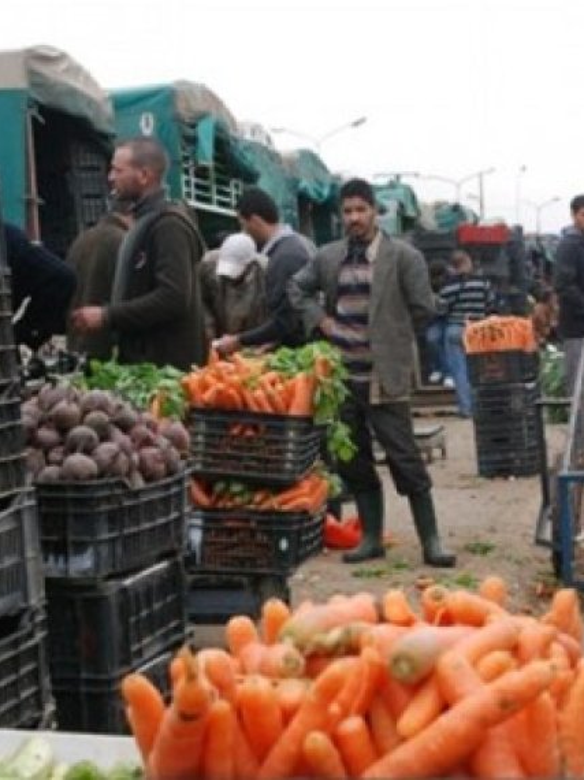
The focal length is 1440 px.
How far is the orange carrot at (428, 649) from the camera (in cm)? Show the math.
Edge pixels: (402, 683), (460, 627)
Real size ~ 14.0 cm
Size in pixels = sqrt((460 - 402)**2 + (683 - 627)**2) = 81 px
Distance from the camera = focal length * real size / size in pixels = 1440 * 14.0 / 81 = 248.9 cm
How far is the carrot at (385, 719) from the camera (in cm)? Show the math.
Edge pixels: (376, 693), (390, 750)
Real size ~ 10.2 cm
Size in pixels = sqrt((390 - 376)**2 + (750 - 693)**2) = 59 px
Distance from the camera = focal length * real size / size in pixels = 1440 * 10.2 / 59 = 248.9 cm
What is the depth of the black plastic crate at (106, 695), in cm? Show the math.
Edge pixels: (55, 715), (169, 684)
Real size ~ 38.0 cm
Size in pixels = sqrt((169 - 55)**2 + (715 - 684)**2) = 118 px
Distance from the camera = focal length * real size / size in pixels = 1440 * 38.0 / 118 = 463.7 cm
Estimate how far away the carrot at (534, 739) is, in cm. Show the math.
Edge pixels: (542, 693), (548, 777)
Real size ~ 14.4 cm
Size in pixels = sqrt((548 - 542)**2 + (777 - 693)**2) = 84 px
Distance from the camera = focal length * real size / size in pixels = 1440 * 14.4 / 84 = 246.9 cm
